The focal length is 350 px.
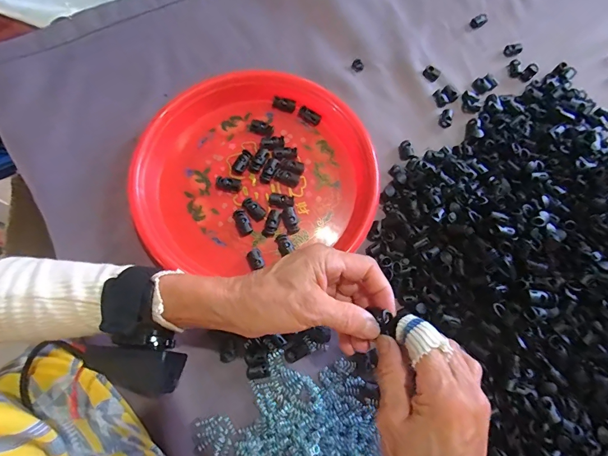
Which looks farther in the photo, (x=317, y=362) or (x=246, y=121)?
(x=246, y=121)

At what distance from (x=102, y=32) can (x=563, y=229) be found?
58.6 cm

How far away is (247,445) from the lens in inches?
12.53

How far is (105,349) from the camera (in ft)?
0.89

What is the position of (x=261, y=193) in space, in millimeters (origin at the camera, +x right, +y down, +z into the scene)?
(-48, -38, 389)

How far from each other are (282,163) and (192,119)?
118mm

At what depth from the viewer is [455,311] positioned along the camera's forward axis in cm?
34.5

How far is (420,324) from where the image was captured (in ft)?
0.77

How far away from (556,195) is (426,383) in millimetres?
273

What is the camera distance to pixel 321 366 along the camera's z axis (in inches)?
13.44

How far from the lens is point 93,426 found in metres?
0.29

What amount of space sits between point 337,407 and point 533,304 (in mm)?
202

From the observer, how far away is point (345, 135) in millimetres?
407

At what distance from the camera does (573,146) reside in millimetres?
386

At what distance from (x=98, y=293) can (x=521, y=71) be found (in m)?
0.53

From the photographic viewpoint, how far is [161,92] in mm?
423

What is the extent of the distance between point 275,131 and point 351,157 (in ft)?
0.31

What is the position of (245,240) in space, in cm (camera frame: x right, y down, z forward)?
(-6.3, 1.4, 37.9)

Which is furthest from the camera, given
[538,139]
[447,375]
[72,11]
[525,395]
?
[72,11]

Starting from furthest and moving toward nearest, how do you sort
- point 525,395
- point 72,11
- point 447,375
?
point 72,11
point 525,395
point 447,375

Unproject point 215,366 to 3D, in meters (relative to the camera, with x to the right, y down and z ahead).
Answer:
(-0.086, 0.135, 0.340)

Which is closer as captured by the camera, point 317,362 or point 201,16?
point 317,362

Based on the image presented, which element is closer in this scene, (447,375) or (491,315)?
(447,375)
